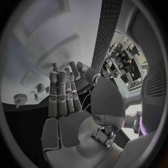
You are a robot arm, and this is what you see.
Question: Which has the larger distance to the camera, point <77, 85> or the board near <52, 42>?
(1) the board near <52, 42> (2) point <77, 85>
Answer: 2

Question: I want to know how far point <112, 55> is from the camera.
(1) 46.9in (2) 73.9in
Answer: 2

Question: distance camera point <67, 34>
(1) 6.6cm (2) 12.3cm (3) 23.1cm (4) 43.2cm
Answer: 1

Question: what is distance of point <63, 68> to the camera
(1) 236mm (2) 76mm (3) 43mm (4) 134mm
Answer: 4

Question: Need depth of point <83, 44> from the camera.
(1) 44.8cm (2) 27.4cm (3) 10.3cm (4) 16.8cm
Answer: 3

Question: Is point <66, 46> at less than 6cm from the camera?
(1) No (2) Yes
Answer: 1

